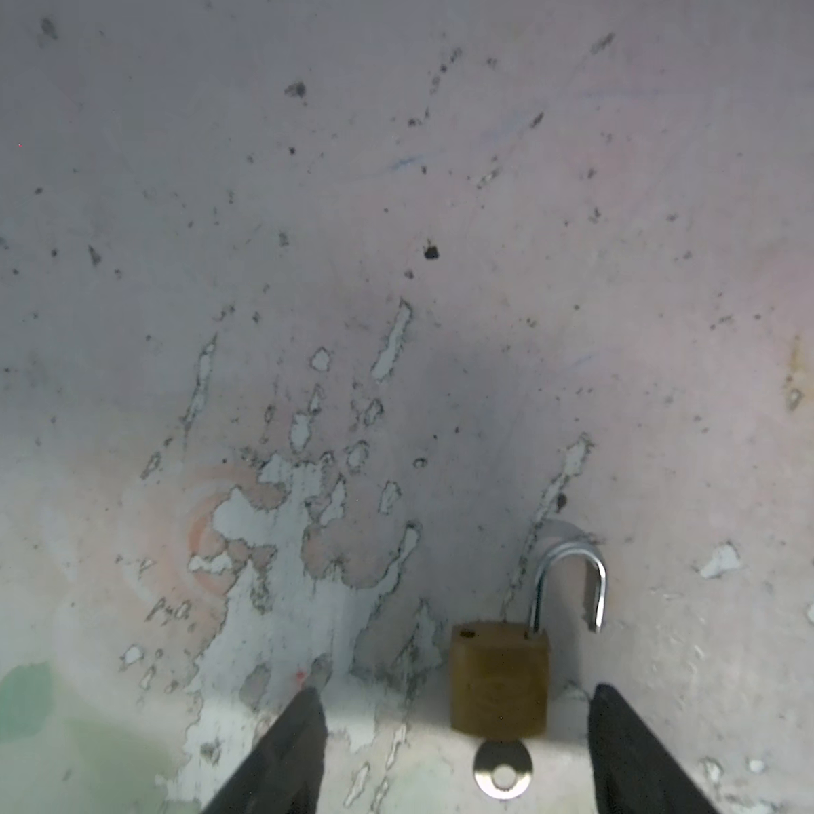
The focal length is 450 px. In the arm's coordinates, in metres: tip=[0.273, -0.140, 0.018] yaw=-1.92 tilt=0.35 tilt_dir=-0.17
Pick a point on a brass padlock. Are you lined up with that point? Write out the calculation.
Brass padlock: pixel (498, 680)
Going straight down, the gripper lands at: (449, 694)
Offset right in the picture ≈ 0.010 m
Offset up in the picture ≈ 0.004 m
Picture right, in the arm's axes = (cos(yaw), sin(yaw)) = (cos(-1.92), sin(-1.92)) = (-0.342, -0.940)
Picture up, in the arm's axes = (-sin(yaw), cos(yaw)) = (0.940, -0.342)
Move = offset right × picture right + offset up × picture up = 0.010 × (-0.342, -0.940) + 0.004 × (0.940, -0.342) = (0.000, -0.011) m
Target = tip + move = (0.273, -0.140) + (0.000, -0.011) = (0.273, -0.151) m
Distance to move = √(0.000² + (-0.011)²) = 0.011 m
Lined up (within 0.02 m)? 0.011 < 0.02, so yes
